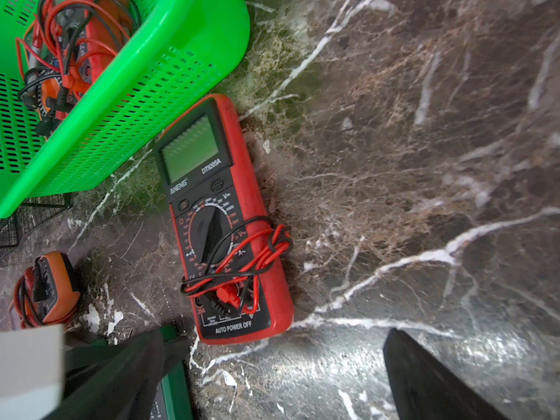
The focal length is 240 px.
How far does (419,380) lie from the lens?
0.246 feet

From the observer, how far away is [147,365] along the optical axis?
84mm

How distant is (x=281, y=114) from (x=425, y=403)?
187mm

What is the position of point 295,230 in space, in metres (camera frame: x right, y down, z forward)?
(0.012, 0.016, 0.196)

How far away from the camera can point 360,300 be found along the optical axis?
0.173m

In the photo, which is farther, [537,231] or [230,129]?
[230,129]

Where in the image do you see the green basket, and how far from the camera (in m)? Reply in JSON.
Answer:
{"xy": [143, 108], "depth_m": 0.202}

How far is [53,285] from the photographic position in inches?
11.71

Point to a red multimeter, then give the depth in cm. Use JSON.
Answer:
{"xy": [226, 225], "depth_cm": 18.4}

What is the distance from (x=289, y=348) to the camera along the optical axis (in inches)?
7.79

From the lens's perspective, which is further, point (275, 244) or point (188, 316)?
point (188, 316)

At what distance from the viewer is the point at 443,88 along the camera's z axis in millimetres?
152

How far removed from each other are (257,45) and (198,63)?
5.9cm

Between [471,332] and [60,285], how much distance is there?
16.96 inches

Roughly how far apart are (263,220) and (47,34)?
0.974 ft

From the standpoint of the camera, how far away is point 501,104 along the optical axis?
140 millimetres

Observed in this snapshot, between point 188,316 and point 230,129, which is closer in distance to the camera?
point 230,129

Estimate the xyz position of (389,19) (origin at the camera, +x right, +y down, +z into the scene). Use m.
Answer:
(0.074, -0.122, 0.164)

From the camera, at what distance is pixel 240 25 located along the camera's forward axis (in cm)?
18.6
